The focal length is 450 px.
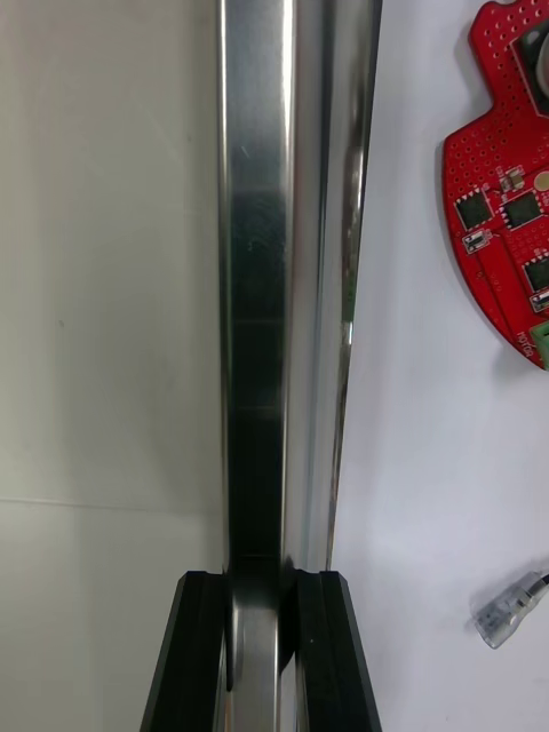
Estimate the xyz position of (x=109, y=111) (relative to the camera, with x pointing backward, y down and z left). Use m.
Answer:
(-0.088, -0.050, 0.031)

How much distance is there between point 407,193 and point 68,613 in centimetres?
14.0

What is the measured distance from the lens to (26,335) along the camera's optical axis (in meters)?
0.103

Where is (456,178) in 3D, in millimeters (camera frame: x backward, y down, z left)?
(-86, -36, -37)

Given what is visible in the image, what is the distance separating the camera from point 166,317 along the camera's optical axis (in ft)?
0.328

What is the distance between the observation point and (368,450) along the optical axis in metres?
0.107

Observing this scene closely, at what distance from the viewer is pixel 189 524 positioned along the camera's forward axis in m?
0.116

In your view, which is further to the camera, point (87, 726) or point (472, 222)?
point (87, 726)

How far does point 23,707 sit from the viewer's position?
0.140m

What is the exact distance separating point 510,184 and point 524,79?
1.7cm

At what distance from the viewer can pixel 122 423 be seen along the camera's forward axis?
0.108 m

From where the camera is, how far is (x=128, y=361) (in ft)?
0.339

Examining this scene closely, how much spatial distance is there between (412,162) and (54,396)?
0.094 meters

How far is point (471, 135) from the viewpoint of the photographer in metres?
0.084

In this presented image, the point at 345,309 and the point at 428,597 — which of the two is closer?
the point at 345,309

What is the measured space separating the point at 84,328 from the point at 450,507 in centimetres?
9.7

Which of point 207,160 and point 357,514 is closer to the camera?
point 207,160
